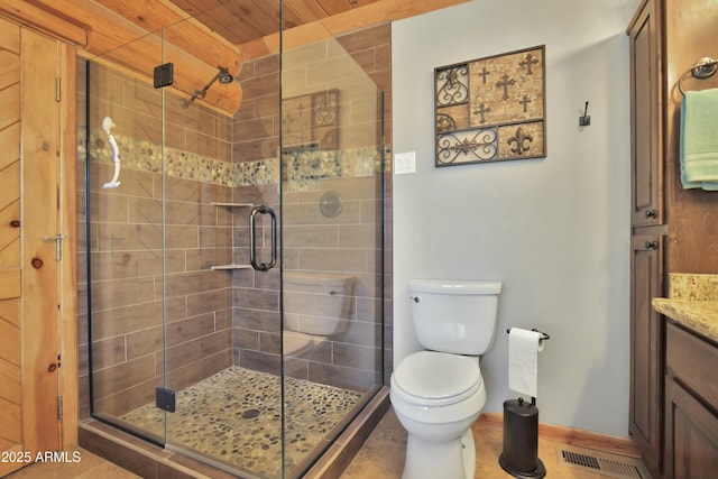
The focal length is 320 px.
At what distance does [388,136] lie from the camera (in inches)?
78.8

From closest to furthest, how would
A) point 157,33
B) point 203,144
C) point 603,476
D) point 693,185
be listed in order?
point 693,185, point 603,476, point 157,33, point 203,144

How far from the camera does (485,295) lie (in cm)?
160

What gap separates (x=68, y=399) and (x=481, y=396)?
1982 mm

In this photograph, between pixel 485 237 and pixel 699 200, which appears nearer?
pixel 699 200

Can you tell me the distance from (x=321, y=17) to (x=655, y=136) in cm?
205

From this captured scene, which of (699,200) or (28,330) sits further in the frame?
(28,330)

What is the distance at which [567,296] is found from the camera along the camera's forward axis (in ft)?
5.30

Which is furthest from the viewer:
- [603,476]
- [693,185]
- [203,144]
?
[203,144]

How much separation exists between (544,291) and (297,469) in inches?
56.4

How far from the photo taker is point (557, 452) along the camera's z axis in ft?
5.00

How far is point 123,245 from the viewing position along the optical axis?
6.01 ft

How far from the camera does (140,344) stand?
188 centimetres

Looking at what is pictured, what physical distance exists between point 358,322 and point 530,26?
1904 millimetres

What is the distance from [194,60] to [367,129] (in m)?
1.21

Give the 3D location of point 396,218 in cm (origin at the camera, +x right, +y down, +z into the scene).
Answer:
(23, -13, 195)

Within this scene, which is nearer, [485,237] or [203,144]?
[485,237]

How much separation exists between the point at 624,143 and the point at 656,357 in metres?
0.97

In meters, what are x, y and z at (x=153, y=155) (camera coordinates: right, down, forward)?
(-1.28, -0.52, 1.97)

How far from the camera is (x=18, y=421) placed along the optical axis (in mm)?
1434

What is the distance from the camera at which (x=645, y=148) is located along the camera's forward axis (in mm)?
1342

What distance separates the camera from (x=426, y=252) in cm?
187

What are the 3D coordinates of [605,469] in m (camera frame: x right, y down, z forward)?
(1.09, 1.02, 1.40)
